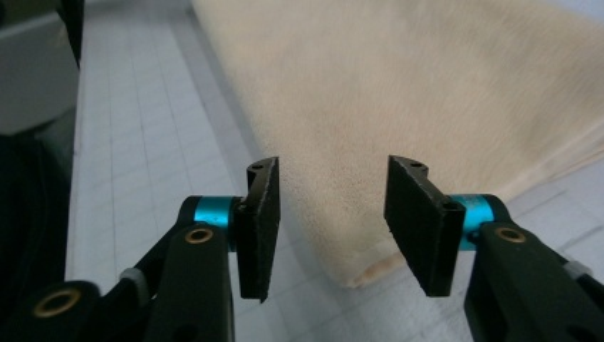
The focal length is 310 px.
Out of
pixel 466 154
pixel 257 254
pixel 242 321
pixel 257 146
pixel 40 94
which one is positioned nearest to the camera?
pixel 257 254

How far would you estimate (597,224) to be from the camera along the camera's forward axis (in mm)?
132

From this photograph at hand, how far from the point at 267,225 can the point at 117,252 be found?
0.403ft

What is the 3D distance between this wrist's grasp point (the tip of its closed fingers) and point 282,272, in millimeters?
53

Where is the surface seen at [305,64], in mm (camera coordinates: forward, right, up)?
(210, 3, 72)

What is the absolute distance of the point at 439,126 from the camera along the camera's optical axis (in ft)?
0.55

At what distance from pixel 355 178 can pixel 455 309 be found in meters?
0.07

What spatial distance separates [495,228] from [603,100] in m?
0.12

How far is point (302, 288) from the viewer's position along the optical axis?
0.14 meters

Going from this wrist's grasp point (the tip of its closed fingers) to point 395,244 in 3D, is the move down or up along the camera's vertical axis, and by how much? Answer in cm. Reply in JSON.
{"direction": "down", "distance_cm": 2.5}

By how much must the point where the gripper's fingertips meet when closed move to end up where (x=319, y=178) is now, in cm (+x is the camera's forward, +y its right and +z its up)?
(4.3, 0.0, 0.2)

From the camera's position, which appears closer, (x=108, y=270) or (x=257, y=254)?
(x=257, y=254)

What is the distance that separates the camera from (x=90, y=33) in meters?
0.35

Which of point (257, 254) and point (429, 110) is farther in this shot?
point (429, 110)

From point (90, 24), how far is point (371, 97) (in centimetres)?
36.3

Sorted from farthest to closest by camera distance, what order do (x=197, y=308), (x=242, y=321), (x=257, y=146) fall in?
(x=257, y=146), (x=242, y=321), (x=197, y=308)

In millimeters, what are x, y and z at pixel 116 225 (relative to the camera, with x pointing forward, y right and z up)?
(174, -105, -31)

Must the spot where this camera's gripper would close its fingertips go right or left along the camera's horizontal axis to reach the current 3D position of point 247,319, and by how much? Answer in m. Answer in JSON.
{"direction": "left", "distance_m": 0.032}

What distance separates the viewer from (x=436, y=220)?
7.3 cm

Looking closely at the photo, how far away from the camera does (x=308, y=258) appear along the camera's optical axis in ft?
0.47

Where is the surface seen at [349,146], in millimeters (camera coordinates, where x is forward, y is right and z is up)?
(168, 26, 13)

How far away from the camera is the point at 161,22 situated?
332 millimetres

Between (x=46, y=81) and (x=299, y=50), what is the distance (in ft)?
6.16

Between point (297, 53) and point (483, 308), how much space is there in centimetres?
19.3

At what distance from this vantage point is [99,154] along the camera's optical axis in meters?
0.22

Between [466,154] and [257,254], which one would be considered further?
[466,154]

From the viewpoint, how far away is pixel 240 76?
0.21 meters
